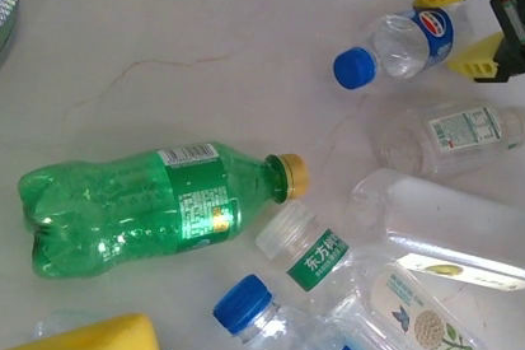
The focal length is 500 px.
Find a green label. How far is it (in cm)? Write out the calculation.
Position in the image: (313, 252)
Edge pixels: (296, 283), (339, 239)
Size in the image = √((339 − 296)² + (283 − 239)²) = 62 px
True size ≈ 3.8 cm
Distance from the camera = focal length × true size / size in the image = 500 × 3.8 / 62 = 30.6 cm
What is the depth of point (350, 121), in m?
0.418
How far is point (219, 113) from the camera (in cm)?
36.3
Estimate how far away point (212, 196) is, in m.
0.273
